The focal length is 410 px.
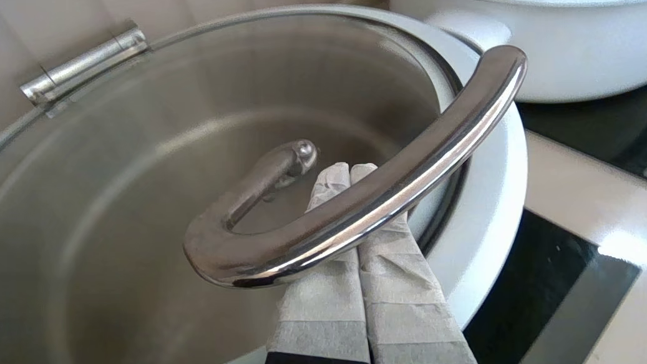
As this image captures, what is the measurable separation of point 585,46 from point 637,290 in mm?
206

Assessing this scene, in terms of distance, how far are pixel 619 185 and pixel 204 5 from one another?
45.5cm

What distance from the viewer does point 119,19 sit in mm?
405

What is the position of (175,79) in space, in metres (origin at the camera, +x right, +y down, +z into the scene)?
(-0.126, -0.087, 0.347)

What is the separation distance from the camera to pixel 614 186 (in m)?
0.364

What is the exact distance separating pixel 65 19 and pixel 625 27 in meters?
0.484

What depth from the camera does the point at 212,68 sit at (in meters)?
0.352

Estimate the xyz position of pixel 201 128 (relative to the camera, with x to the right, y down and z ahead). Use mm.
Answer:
(-107, -47, 357)

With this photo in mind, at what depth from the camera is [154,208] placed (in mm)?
334

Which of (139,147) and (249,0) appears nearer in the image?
(139,147)

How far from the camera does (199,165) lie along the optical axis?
0.352 metres

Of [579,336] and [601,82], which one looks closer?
[579,336]

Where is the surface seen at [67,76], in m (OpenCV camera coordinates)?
(-0.200, -0.082, 0.315)

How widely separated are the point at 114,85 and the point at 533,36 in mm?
354

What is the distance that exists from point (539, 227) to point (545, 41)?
0.523 feet

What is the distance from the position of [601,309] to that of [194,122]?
13.96 inches

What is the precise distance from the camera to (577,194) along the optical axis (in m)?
0.364

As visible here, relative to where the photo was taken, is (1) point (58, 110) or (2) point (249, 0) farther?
(2) point (249, 0)

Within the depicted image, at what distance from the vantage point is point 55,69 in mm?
315

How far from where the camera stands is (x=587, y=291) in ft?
1.003

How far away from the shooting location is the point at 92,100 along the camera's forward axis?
1.067 feet
